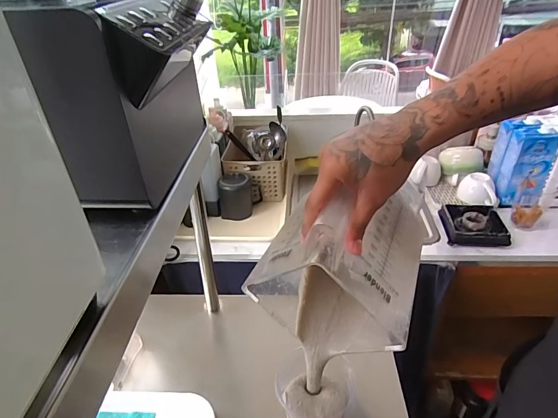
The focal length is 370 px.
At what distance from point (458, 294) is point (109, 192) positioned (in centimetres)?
81.5

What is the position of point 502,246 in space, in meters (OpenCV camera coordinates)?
(0.514, 0.087, 0.856)

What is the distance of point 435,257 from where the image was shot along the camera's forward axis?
84.6 cm

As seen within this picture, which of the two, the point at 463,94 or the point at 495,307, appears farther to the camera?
the point at 495,307

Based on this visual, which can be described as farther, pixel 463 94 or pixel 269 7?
pixel 269 7

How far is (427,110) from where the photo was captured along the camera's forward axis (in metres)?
0.341

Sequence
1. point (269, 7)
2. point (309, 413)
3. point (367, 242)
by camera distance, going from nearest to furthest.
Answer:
point (367, 242) → point (309, 413) → point (269, 7)

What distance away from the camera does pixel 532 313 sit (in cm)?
91.0

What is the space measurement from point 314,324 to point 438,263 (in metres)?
0.503

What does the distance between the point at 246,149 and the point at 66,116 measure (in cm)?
72.9

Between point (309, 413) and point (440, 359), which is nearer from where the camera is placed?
point (309, 413)

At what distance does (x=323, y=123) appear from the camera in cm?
119.4

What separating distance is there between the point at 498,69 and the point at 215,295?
1.889 feet

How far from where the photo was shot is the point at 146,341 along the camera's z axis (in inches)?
26.17

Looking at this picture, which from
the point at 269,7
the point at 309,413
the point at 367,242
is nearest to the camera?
the point at 367,242

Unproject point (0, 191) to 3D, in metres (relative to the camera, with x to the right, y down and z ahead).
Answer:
(-0.296, -0.018, 0.395)

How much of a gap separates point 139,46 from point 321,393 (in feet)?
1.419

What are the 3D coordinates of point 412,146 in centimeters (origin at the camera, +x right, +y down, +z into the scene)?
(12.0, -5.6, 33.4)

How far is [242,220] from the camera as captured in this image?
100.2cm

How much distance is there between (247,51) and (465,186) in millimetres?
1751

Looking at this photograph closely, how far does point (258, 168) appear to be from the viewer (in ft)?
3.304

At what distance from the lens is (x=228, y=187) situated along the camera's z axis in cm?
94.1

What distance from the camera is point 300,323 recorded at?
1.504 ft
